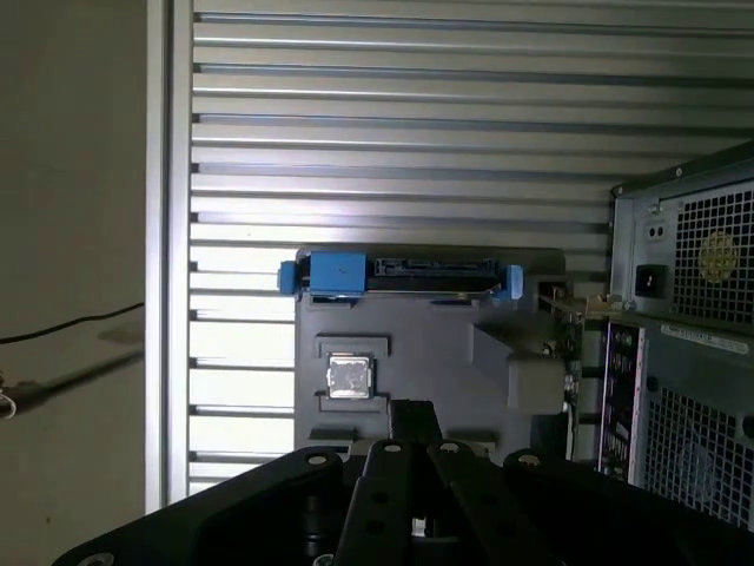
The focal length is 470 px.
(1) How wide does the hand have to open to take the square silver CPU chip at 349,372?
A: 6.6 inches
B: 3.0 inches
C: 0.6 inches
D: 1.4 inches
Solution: D
